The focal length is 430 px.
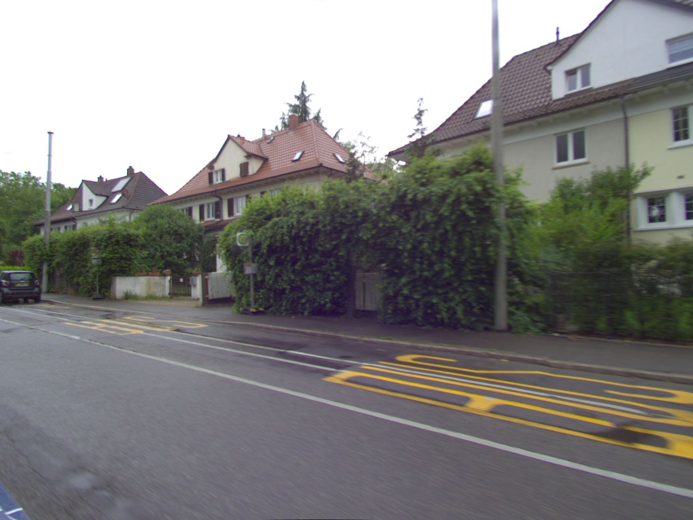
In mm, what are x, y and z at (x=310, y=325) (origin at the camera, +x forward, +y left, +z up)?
(10885, 913, -1596)

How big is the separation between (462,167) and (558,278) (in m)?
3.13

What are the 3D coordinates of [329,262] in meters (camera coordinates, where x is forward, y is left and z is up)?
(11.75, 0.47, -0.06)

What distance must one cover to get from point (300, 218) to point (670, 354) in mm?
8442

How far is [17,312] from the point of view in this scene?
16029mm

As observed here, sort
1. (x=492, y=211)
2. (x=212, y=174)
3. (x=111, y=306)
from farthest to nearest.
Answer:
1. (x=212, y=174)
2. (x=111, y=306)
3. (x=492, y=211)

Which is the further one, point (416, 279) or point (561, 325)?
point (416, 279)

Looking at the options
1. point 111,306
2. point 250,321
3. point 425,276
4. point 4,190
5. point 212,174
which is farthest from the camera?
point 4,190

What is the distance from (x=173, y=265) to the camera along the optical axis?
27.1 meters

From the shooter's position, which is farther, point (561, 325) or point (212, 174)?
point (212, 174)

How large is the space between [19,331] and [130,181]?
131 ft

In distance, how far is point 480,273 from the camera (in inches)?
371

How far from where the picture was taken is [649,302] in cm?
811

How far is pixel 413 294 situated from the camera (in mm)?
10277

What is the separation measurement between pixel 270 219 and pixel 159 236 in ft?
54.0

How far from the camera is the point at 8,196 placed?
245ft

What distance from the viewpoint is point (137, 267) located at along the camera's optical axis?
70.8 feet

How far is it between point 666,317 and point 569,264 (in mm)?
3145

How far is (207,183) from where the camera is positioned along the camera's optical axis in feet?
115

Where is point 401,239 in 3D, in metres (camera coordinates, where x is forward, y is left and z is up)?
(10.22, -1.28, 0.46)

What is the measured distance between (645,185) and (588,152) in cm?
392

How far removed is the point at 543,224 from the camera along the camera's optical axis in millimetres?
9232

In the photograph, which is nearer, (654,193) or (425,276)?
(425,276)
